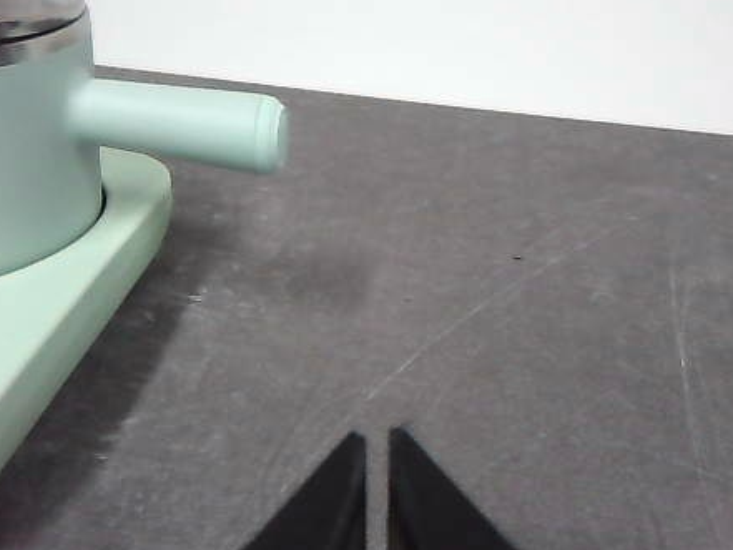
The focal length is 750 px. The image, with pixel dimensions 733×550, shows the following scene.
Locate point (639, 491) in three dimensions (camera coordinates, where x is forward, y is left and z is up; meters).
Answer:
(0.297, -0.108, -0.086)

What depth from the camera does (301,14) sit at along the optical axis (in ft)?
2.247

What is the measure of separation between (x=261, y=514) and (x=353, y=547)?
7.22 inches

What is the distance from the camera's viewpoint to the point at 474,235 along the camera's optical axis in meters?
0.479

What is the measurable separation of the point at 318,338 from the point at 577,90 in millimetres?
437

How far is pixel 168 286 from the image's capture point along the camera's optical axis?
39.8cm

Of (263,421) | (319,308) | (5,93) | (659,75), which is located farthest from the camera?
(659,75)

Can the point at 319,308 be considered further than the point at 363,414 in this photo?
Yes

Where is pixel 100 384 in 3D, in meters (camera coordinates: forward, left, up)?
(0.326, 0.115, -0.047)

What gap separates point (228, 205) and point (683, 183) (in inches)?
13.93

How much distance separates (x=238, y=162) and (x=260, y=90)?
42.5 cm

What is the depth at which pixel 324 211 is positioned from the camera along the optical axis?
0.490 m

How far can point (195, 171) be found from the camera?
1.725ft

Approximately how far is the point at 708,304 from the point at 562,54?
1.087 ft

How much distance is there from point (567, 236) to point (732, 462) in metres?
0.202

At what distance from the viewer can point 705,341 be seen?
394 mm

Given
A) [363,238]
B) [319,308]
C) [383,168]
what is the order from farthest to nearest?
[383,168] → [363,238] → [319,308]

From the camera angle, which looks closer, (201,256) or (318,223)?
(201,256)

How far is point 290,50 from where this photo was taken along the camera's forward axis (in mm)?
702

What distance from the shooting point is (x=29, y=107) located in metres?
0.274

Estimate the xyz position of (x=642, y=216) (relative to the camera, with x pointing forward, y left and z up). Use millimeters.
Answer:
(524, -193, 41)

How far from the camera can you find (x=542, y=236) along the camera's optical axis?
1.590 feet

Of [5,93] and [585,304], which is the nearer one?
[5,93]
